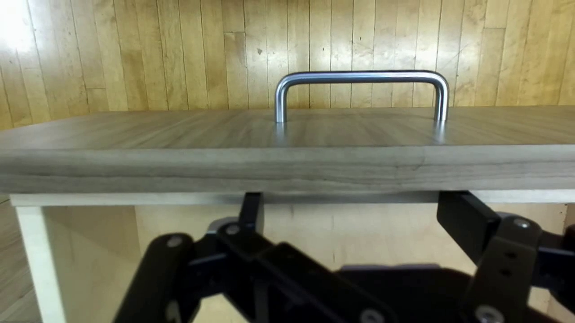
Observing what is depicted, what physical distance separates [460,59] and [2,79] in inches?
50.16

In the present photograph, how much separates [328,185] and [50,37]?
1.067 m

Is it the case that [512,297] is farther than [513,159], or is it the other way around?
[513,159]

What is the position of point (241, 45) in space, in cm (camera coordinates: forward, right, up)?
(90.3, -13.2, 31.8)

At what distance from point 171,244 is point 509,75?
42.19 inches

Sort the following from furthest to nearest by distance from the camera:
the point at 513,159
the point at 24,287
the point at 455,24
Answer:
the point at 455,24 > the point at 24,287 > the point at 513,159

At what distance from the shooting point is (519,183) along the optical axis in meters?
0.138

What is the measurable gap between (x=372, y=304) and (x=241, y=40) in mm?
915

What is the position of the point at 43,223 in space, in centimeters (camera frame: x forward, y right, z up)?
(17.3, -12.9, -3.2)

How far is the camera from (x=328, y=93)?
0.937 m

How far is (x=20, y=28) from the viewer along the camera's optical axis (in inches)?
35.12

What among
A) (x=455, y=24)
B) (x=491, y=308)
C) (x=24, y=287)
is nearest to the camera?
(x=491, y=308)

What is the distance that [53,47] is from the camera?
0.902m

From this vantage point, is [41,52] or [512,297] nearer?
[512,297]

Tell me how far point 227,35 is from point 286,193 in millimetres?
852

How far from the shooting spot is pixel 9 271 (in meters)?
0.421

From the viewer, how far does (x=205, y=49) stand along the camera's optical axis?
0.904 metres

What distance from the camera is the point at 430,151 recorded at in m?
0.135

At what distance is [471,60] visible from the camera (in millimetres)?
908

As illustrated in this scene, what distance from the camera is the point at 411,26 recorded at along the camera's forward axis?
2.919 ft

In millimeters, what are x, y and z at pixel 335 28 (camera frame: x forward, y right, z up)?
(894, 124, 362)

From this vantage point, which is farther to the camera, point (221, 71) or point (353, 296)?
point (221, 71)

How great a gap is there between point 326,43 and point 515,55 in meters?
0.516
